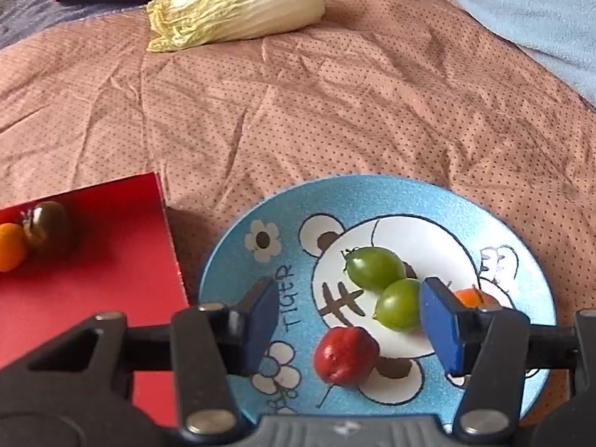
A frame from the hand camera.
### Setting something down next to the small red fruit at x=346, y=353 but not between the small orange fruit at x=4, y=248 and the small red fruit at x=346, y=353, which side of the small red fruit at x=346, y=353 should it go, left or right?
right

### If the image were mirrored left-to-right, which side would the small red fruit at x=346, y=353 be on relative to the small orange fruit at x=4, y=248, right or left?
left

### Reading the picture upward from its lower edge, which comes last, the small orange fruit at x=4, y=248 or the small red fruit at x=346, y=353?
the small orange fruit

